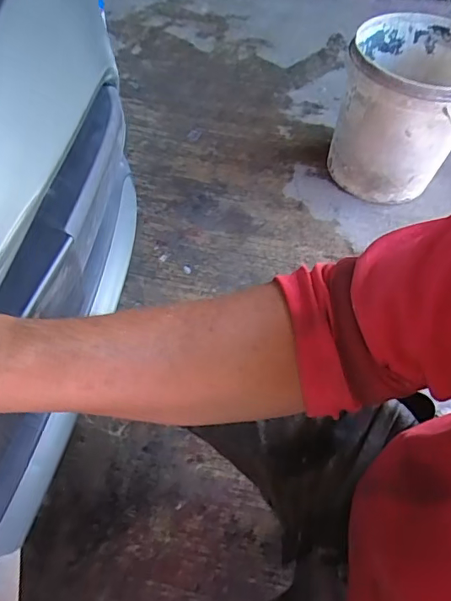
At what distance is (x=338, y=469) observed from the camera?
1.720 ft

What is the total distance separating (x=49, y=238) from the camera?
0.451 m

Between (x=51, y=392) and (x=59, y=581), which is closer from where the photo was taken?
(x=51, y=392)

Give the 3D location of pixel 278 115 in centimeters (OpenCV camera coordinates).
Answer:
(14.7, -51.8, 134.7)

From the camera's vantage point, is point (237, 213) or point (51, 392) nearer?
point (51, 392)

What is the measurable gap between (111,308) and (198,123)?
2.005 feet

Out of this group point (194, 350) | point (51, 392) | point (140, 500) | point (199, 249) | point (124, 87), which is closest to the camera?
point (51, 392)

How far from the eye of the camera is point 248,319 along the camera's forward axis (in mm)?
298

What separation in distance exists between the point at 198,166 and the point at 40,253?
835 mm

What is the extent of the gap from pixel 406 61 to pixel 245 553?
3.550 ft

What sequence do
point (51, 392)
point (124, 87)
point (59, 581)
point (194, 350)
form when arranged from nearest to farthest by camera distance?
point (51, 392)
point (194, 350)
point (59, 581)
point (124, 87)

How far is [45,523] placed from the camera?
0.761 metres

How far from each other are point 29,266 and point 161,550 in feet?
1.693

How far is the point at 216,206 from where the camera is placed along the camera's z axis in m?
1.135

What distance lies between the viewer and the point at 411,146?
3.307 feet

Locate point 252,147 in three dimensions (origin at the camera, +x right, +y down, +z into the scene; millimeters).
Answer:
(69, -398, 1248)

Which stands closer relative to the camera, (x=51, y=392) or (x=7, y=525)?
(x=51, y=392)

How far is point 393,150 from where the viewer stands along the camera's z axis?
102.6cm

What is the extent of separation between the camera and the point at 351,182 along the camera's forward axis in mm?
1146

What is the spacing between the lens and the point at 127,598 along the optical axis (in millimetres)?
689

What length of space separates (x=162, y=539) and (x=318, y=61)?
1410 millimetres

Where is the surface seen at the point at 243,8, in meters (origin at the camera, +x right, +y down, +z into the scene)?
(0.059, -0.993, 1.625)

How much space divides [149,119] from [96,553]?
1041 millimetres
